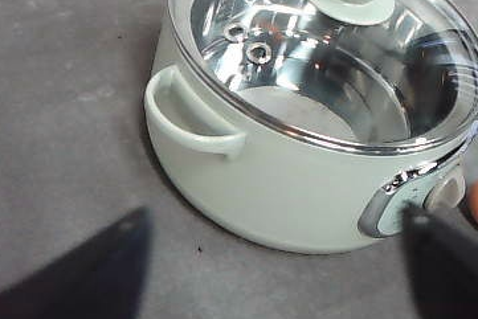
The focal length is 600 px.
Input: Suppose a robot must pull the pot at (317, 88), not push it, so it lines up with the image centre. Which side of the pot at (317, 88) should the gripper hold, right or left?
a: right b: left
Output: b: left
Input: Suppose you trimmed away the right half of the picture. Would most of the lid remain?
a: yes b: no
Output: b: no
